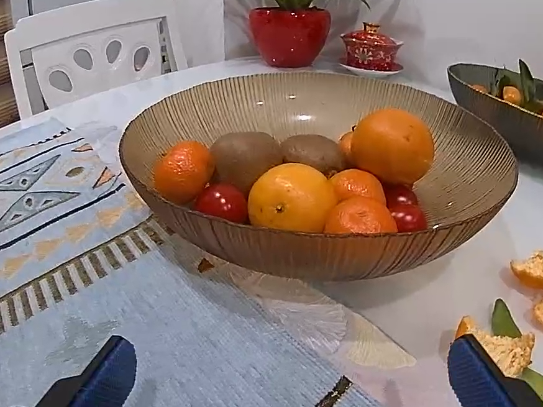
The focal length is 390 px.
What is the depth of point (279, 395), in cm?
15.5
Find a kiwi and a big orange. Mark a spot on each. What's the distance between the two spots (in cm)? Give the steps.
Kiwi: pixel (244, 155), depth ≈ 25.3 cm
Big orange: pixel (392, 143), depth ≈ 23.9 cm
Offset across the image ≈ 9.7 cm
Depth offset = 25.3 - 23.9 = 1.4 cm
Straight-line distance = √(offset across the image² + depth offset²) = √(9.7² + 1.4²) = 9.8 cm
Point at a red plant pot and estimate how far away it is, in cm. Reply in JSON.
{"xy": [286, 37], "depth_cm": 62.6}
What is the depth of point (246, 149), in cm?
25.5
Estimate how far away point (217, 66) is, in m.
0.692
